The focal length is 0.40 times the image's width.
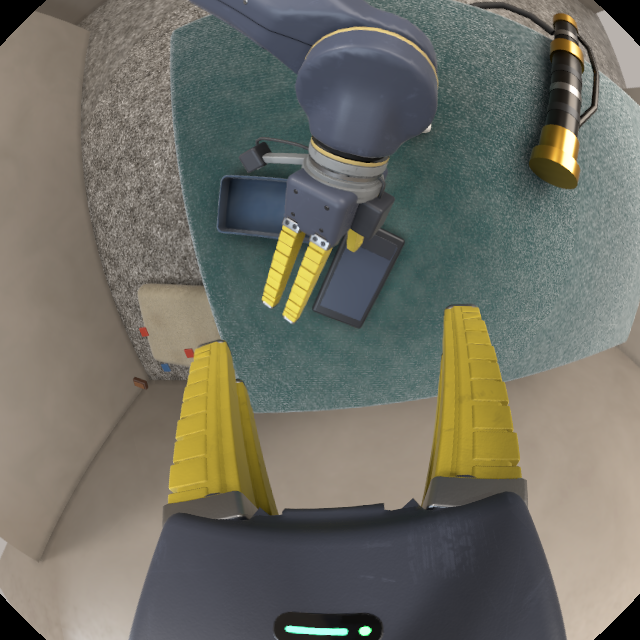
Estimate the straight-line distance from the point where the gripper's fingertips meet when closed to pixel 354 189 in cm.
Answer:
12.1

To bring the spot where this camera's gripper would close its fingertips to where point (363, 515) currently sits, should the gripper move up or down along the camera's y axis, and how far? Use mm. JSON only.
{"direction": "down", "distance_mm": 24}

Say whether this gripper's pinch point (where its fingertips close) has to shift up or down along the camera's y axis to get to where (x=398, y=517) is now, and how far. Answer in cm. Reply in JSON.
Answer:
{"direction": "down", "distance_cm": 2.3}

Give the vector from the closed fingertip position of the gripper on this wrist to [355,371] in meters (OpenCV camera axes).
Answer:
(0.061, 0.084, 0.356)

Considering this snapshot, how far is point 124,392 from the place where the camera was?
124.3 cm

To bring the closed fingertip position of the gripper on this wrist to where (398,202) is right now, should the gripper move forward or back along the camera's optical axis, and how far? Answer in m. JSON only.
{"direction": "forward", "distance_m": 0.210}

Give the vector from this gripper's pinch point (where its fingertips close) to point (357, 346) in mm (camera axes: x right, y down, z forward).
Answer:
(60, 30, 329)

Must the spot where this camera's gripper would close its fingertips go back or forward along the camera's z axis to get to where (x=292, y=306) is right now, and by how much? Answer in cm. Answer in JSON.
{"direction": "forward", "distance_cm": 11.6}

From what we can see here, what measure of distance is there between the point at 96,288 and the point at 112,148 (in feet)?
2.700

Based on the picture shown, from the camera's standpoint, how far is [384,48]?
0.225 feet

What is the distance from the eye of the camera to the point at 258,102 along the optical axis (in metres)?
0.285

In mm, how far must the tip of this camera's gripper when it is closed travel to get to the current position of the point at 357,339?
328

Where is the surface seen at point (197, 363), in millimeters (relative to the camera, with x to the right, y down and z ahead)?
(-63, 22, 118)

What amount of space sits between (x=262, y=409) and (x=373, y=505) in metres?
0.562

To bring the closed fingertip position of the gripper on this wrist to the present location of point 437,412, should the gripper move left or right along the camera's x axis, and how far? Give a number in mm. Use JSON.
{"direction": "right", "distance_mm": 43}

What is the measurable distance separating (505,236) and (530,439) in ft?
3.083

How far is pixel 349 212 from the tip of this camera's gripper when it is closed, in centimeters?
11.0

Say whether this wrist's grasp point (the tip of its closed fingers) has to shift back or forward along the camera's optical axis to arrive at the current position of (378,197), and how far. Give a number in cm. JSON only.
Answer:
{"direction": "forward", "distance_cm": 4.3}

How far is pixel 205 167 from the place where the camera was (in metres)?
0.334

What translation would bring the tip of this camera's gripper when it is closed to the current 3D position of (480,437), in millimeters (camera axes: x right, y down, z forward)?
(33, 12, -91)
